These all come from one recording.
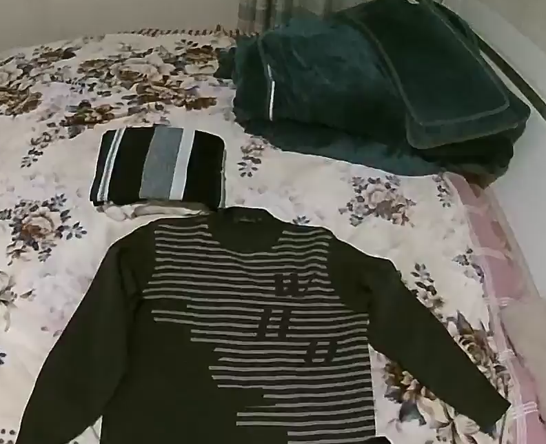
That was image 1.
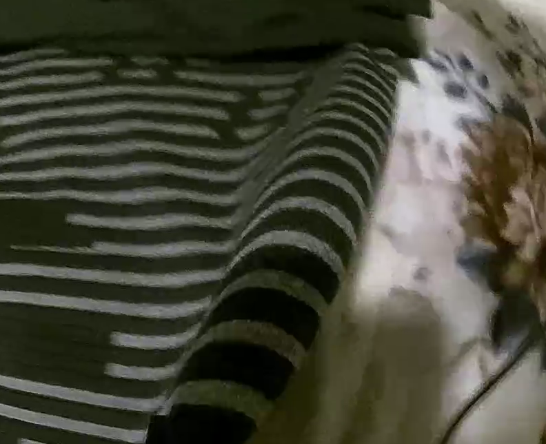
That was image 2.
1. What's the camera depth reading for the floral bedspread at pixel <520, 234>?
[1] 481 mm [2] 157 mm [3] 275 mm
3
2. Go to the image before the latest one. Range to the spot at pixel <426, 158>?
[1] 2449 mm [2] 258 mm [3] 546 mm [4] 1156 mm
4
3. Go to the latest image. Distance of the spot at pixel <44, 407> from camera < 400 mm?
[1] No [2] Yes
2
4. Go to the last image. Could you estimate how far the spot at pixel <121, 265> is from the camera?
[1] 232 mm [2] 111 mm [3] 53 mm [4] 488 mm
1
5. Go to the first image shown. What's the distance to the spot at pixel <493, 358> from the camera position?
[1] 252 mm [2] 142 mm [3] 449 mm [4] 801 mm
4
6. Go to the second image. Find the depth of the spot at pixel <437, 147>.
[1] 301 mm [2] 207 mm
1
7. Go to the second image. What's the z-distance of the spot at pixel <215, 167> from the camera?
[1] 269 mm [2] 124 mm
1
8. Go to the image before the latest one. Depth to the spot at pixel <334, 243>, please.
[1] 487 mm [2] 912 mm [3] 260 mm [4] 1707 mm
2
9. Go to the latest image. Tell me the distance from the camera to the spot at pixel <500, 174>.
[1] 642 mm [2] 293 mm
2
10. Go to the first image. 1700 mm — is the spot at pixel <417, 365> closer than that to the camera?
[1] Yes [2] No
1
